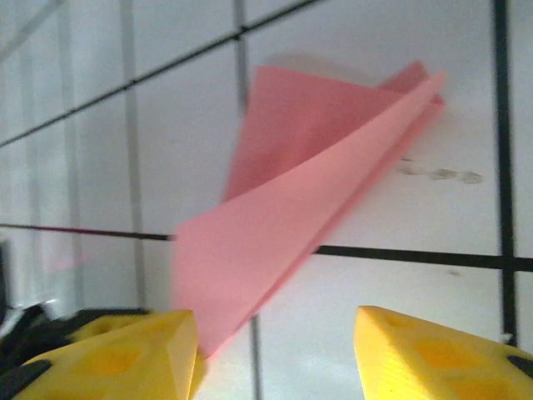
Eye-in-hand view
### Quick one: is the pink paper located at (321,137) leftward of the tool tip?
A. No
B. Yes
A. No

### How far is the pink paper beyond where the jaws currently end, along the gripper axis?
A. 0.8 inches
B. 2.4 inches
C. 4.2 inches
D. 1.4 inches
B. 2.4 inches

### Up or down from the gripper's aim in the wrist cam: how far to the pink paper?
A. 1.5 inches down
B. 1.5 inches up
B. 1.5 inches up

